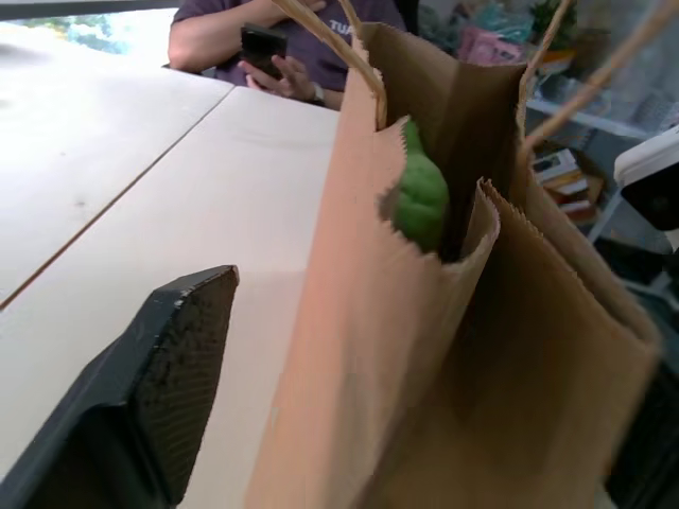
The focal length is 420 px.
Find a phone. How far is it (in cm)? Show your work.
Location: (261, 44)
Edges: (242, 48), (284, 55)
Size in the image = sqrt((284 - 242)**2 + (55 - 48)**2) = 43 px
Physical size ~ 7.7 cm
Distance = focal length * physical size / size in the image = 420 * 7.7 / 43 = 75.2 cm
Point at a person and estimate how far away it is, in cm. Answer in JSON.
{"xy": [213, 31], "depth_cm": 87.7}
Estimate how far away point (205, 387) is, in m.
0.080
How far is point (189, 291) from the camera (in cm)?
7.4
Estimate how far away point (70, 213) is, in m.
0.277
